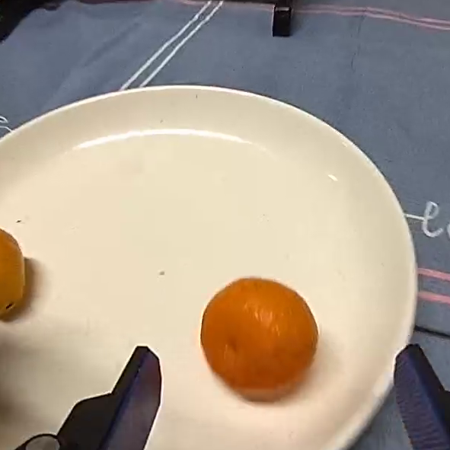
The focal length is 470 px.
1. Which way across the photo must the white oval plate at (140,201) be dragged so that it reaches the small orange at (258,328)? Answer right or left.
Right.
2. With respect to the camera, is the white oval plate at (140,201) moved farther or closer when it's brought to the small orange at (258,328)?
Closer.
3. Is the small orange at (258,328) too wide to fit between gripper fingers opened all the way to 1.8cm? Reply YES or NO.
YES.
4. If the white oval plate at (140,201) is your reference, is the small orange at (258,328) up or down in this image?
Down.
